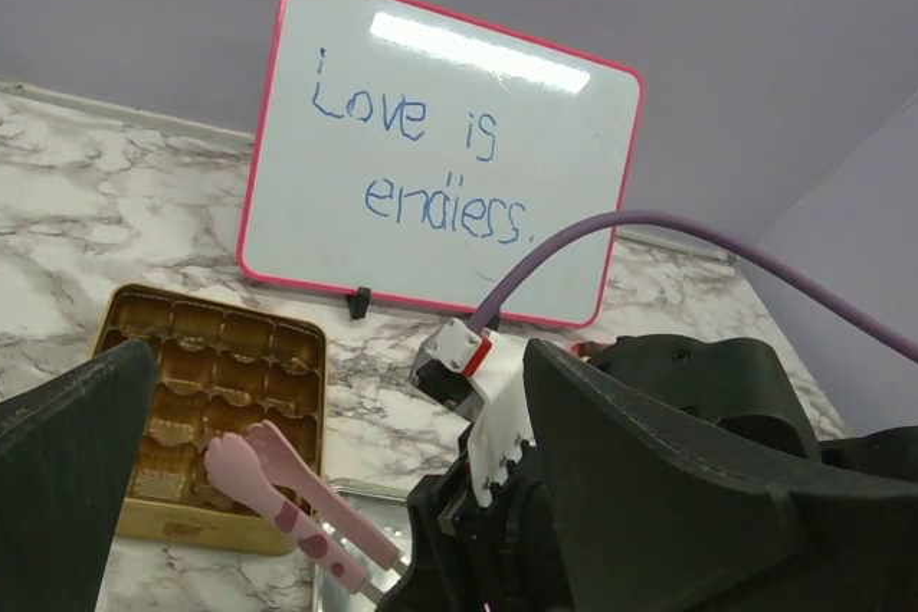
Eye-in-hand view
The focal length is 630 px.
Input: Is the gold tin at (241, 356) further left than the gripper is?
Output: yes
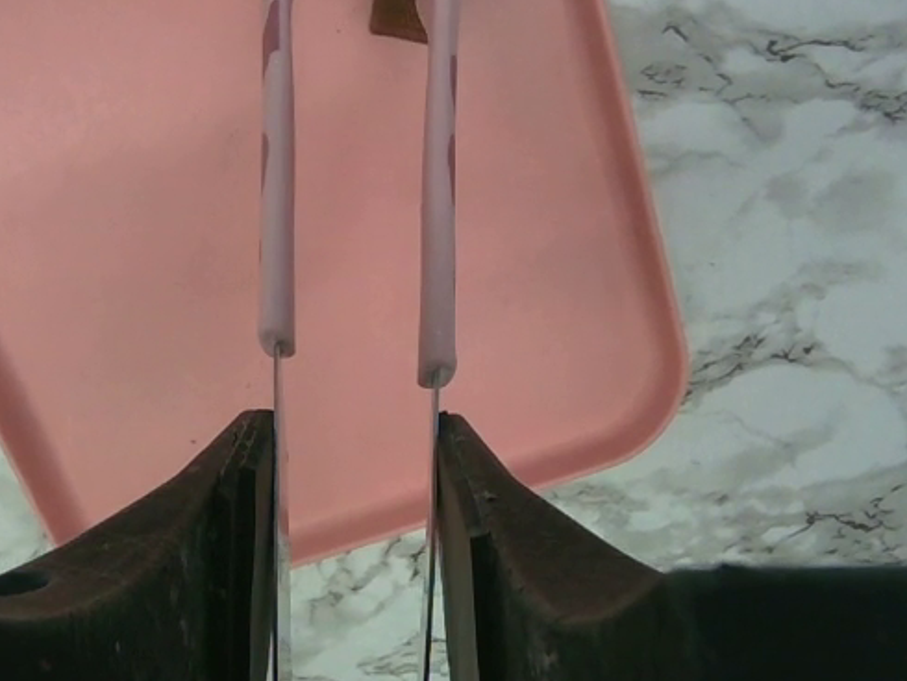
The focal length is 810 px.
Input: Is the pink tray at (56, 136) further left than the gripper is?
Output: yes
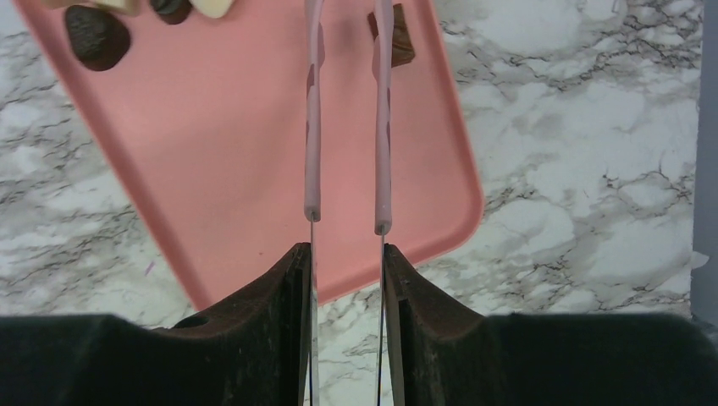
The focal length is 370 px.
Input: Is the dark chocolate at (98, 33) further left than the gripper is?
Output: yes
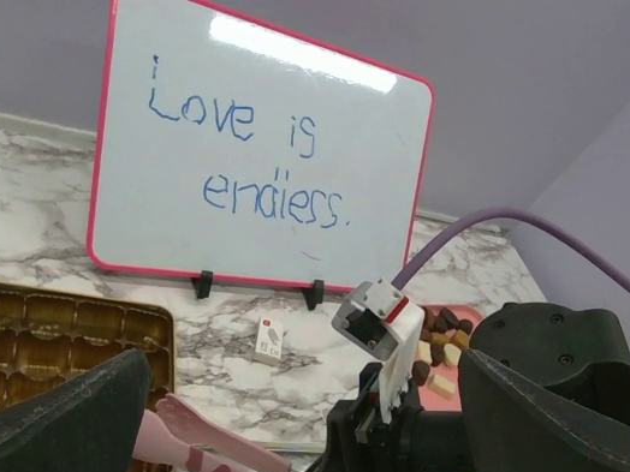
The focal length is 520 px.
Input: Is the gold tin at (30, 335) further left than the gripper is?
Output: yes
